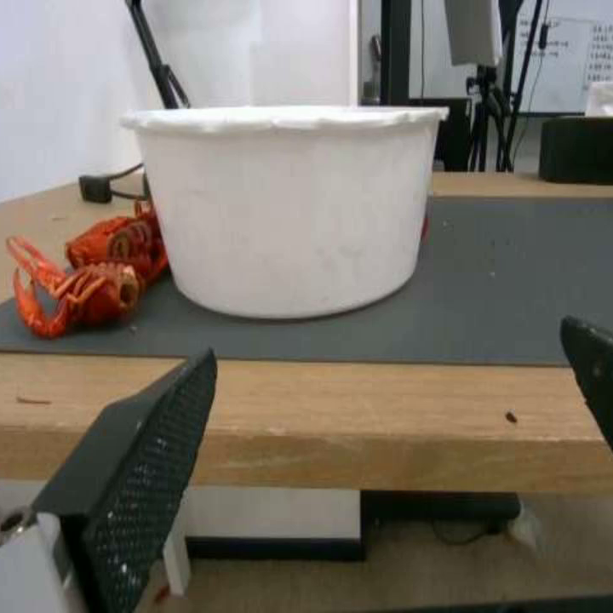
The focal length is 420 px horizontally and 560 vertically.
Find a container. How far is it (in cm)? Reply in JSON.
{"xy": [290, 207], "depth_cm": 21.8}
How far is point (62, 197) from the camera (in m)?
0.608
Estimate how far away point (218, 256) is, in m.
0.236
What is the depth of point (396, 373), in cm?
20.5
